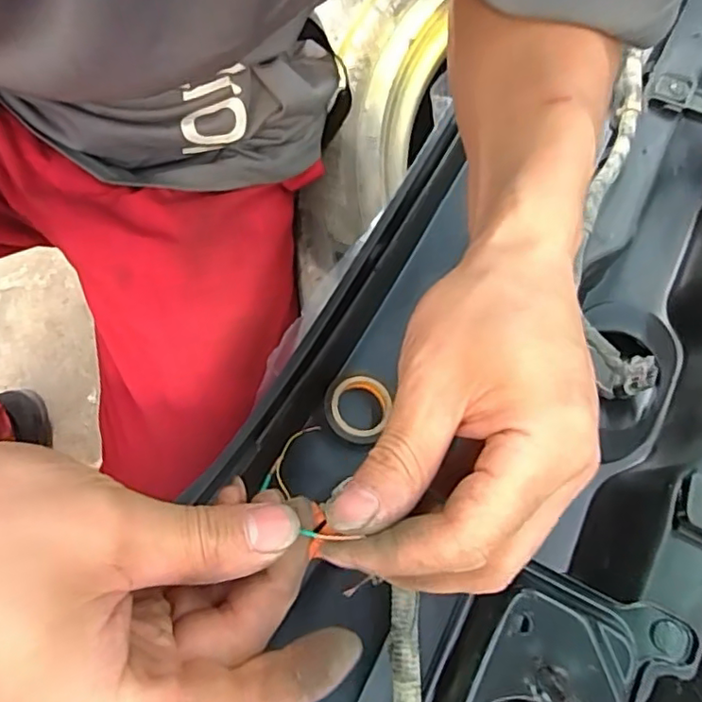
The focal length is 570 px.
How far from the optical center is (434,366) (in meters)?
0.20

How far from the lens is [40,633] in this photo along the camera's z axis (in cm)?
14.3

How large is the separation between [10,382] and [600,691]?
74.7 cm

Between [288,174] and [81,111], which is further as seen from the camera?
[288,174]

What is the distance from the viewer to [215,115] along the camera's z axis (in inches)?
16.78

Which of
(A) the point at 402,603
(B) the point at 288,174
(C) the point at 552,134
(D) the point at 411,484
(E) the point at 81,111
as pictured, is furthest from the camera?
(B) the point at 288,174

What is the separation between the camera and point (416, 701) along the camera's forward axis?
0.25m

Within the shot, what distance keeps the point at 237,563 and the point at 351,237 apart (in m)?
0.36

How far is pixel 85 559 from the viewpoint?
155 millimetres

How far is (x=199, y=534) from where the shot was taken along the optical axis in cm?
17.9

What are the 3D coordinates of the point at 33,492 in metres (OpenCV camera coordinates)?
(-0.091, 0.041, 0.159)

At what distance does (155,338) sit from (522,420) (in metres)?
0.32

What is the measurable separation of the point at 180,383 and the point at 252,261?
0.372 ft

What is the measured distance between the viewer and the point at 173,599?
20.1 centimetres

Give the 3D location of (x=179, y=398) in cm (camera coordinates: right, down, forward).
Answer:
(-13.6, 3.7, 44.4)

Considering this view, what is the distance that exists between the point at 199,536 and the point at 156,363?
0.919ft

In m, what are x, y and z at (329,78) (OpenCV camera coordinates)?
(-0.019, -0.226, 0.476)

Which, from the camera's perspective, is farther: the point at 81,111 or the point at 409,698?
the point at 81,111

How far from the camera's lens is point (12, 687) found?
0.14 m

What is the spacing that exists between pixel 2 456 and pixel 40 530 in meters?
0.03

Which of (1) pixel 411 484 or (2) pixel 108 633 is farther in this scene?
(1) pixel 411 484

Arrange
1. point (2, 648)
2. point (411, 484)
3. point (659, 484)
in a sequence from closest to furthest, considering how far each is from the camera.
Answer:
point (2, 648) < point (411, 484) < point (659, 484)

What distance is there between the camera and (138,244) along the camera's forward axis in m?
0.41
